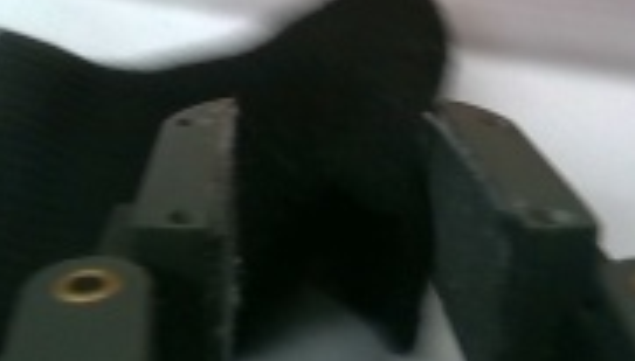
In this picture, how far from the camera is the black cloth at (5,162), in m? 0.140
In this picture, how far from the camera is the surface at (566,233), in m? 0.075
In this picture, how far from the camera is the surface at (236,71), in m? 0.164
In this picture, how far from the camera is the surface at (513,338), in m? 0.079
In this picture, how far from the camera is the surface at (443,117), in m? 0.099
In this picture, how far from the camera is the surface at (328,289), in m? 0.124
